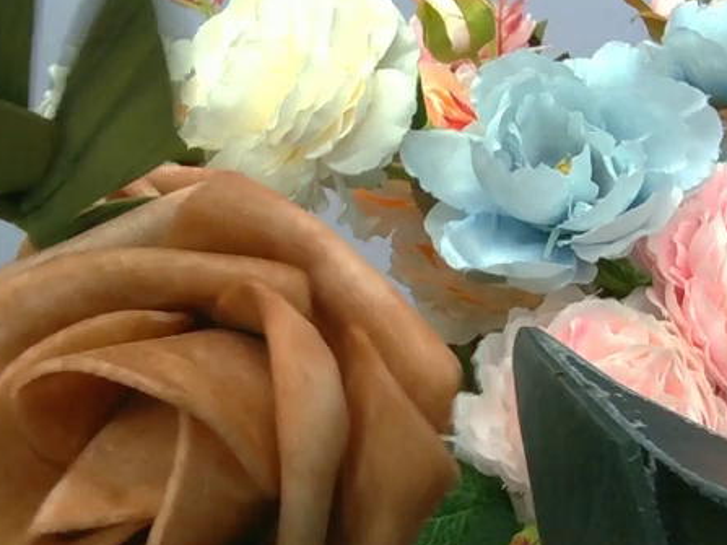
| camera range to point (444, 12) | 24 centimeters. |
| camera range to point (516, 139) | 17 centimeters. |
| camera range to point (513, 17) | 30 centimeters. |
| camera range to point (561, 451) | 11 centimeters. |
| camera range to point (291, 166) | 17 centimeters. |
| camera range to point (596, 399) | 10 centimeters. |
